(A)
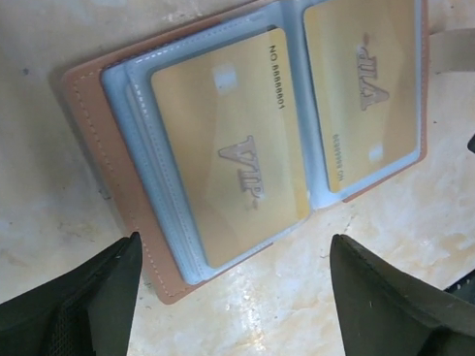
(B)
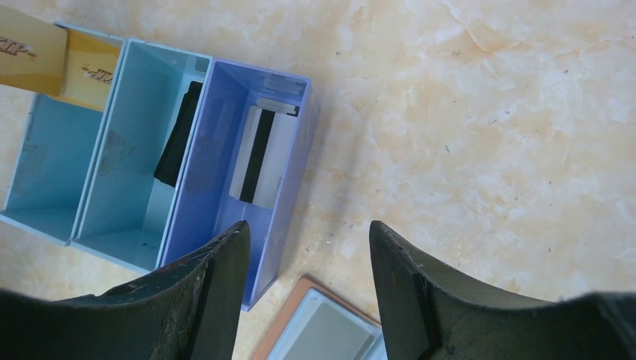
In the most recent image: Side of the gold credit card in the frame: left.
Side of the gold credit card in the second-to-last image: right.
